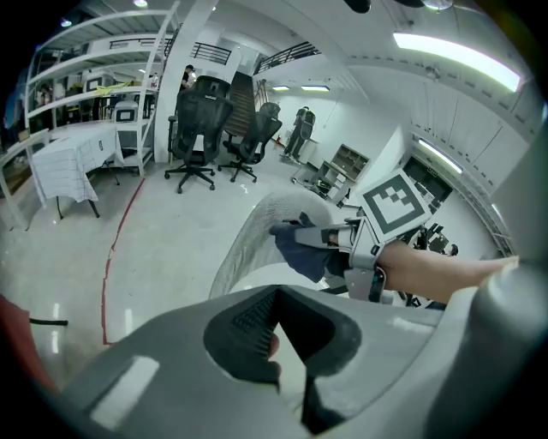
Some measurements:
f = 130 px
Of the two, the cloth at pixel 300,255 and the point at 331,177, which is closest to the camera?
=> cloth at pixel 300,255
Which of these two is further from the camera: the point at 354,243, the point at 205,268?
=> point at 205,268
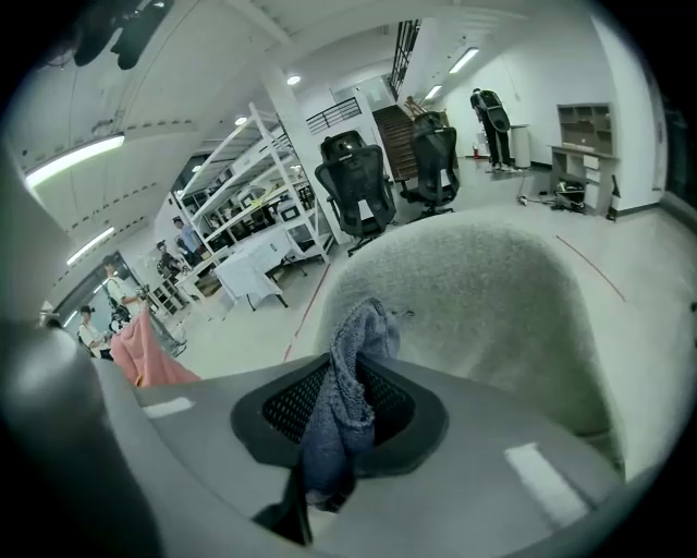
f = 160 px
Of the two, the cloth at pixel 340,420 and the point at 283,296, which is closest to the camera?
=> cloth at pixel 340,420
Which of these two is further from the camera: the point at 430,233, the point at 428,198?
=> point at 428,198
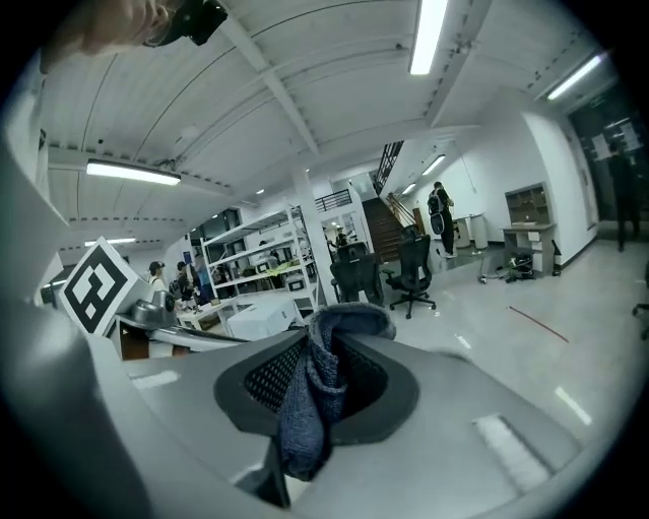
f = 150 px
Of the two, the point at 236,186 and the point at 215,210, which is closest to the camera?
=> point at 236,186
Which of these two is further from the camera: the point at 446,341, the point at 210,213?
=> point at 210,213
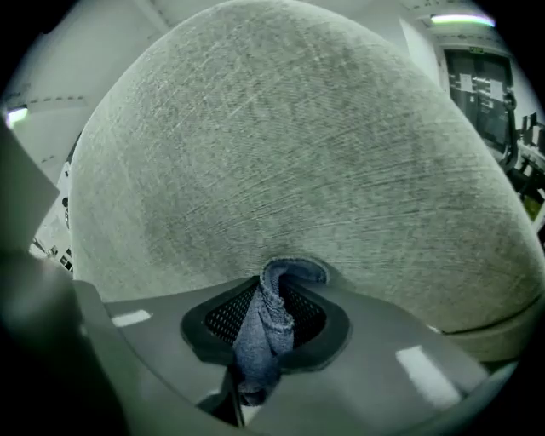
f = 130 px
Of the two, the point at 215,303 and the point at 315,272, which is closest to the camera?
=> point at 215,303
